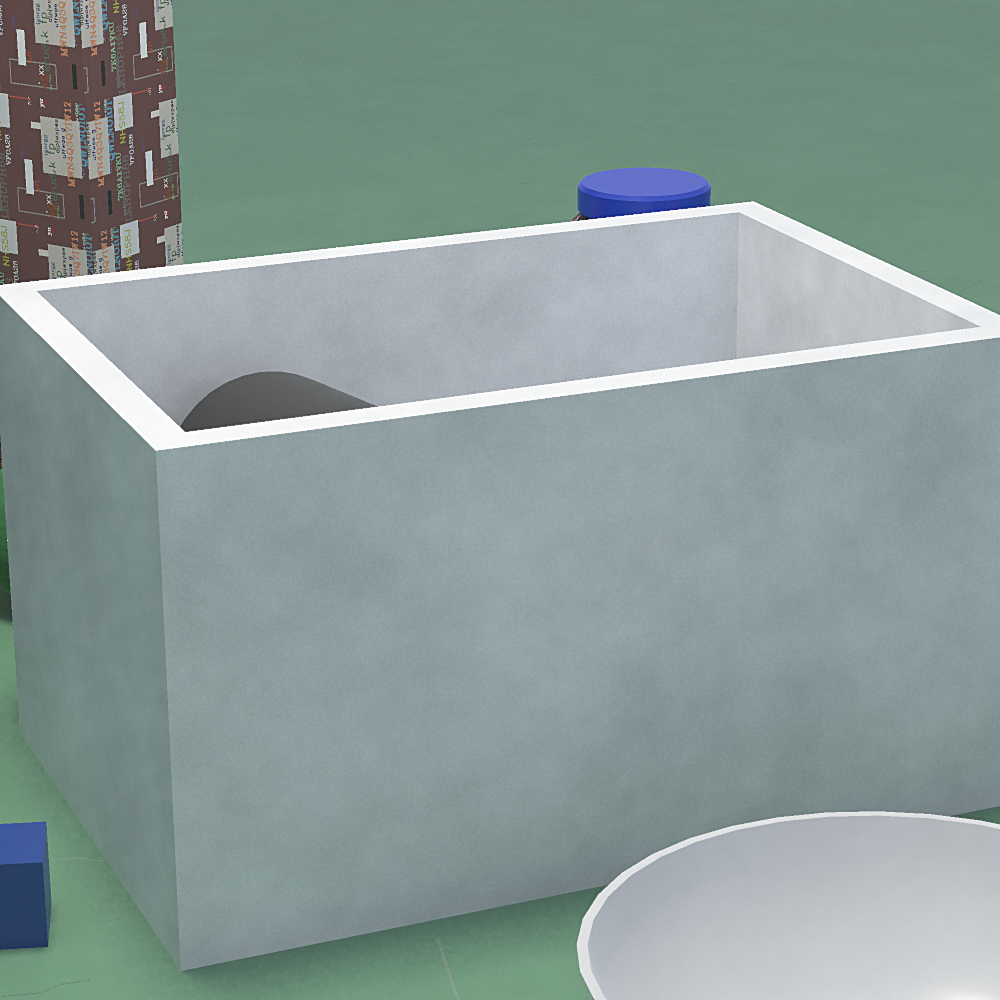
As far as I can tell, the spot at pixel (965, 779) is 102.0 cm from the camera.
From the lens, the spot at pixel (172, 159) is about 126.6 cm away.
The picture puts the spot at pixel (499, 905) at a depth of 96.0 cm.
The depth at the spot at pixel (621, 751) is 96.1 cm.
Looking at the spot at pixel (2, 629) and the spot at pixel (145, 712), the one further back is the spot at pixel (2, 629).
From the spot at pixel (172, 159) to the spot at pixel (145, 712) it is 40.8 cm.
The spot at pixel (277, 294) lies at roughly 106.8 cm from the camera.
